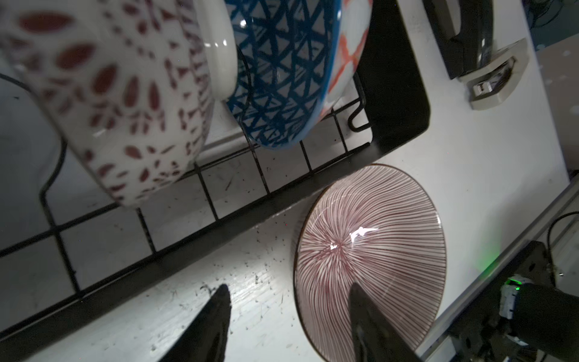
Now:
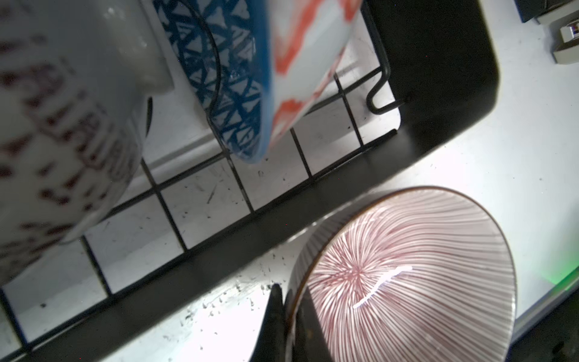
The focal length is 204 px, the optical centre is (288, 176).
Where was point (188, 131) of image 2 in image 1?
[216, 131]
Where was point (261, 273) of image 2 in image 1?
[265, 251]
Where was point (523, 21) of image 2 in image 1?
[450, 79]
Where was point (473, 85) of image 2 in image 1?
[416, 114]
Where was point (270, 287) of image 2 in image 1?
[272, 263]
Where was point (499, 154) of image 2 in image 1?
[438, 170]
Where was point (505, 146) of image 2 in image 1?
[442, 164]
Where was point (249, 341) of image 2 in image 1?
[252, 311]
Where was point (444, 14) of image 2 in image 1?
[399, 70]
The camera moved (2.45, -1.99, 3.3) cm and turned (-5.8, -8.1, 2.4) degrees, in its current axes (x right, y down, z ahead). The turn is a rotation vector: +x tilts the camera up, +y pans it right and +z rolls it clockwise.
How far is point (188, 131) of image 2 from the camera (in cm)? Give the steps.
In image 1: (216, 131)
Lens distortion: small
Corrected for the turn = (216, 131) rotated by (5.8, 8.1, -2.4) degrees = (243, 113)
Parallax in x = 243 - 188 = 55 px
Pixels from centre = 243 - 288 = -45 px
Depth = (focal length * move right - pixels from centre * move ahead) / parallax = (204 * 2.45 - (-45) * 3.3) / 55 = (499.8 - (-148.5)) / 55 = 648.3 / 55 = 11.8 cm
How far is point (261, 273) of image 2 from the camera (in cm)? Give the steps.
In image 1: (265, 251)
Lens distortion: small, but non-square pixels can throw off triangulation
Estimated depth ~ 13.2 cm
